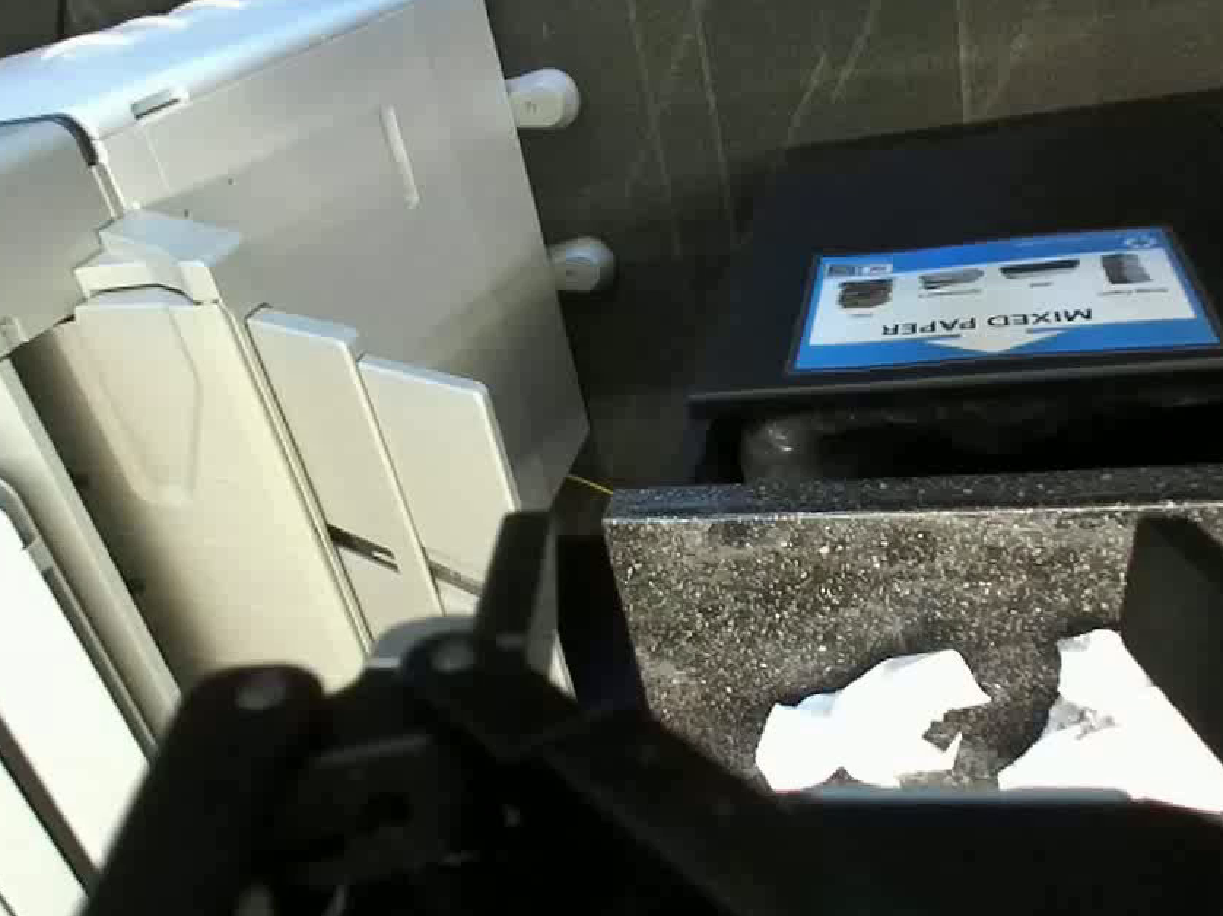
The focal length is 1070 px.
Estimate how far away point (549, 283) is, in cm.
149.8
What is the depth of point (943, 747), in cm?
66.6
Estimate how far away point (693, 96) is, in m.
1.377
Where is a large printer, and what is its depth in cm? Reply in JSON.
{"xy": [286, 234], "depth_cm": 92.9}
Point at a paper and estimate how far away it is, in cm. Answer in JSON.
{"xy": [872, 721], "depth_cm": 64.4}
